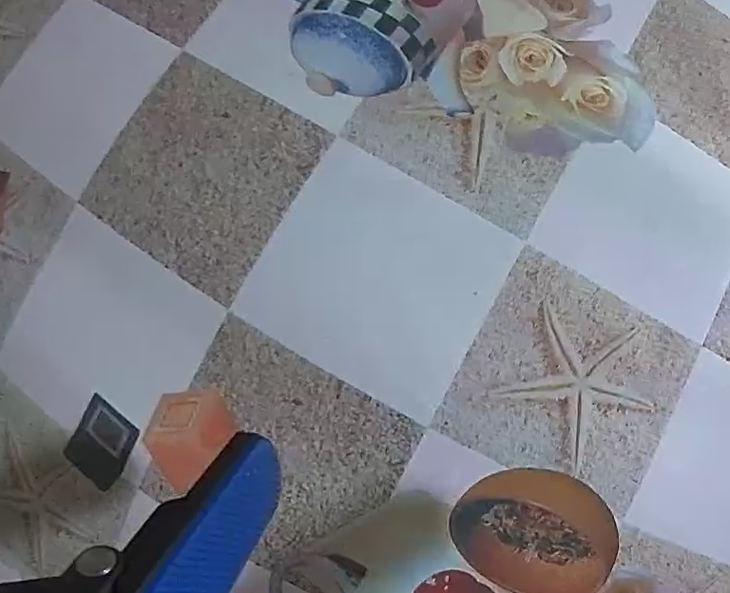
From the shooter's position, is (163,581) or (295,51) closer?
(163,581)

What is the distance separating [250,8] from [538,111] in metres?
0.104

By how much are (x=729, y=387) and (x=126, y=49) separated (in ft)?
0.763

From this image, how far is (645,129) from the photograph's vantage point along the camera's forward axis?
16.8cm

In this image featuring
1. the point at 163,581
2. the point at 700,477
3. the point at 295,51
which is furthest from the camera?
the point at 295,51

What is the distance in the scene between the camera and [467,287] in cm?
16.6

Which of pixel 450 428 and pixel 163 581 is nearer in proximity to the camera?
pixel 163 581

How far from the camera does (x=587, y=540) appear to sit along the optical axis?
154 millimetres

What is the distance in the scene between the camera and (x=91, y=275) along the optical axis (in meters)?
0.171

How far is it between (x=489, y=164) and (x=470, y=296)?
4.1 centimetres

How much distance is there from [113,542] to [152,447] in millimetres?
35

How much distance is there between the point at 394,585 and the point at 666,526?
0.085 metres

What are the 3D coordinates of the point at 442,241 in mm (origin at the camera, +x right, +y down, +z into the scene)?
(22, -16, 168)

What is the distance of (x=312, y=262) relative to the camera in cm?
16.9

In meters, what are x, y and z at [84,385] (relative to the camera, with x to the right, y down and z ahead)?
(-0.089, 0.028, 0.167)

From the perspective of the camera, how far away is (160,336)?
0.551 feet

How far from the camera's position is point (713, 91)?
0.170 m

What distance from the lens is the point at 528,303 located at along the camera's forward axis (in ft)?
0.540

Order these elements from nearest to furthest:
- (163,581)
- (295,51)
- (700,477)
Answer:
(163,581)
(700,477)
(295,51)

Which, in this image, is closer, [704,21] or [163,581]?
[163,581]

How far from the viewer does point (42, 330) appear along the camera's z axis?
0.170m

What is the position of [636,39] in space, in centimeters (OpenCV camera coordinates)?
(9.1, -9.1, 17.4)

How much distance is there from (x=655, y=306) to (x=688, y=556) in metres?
0.083
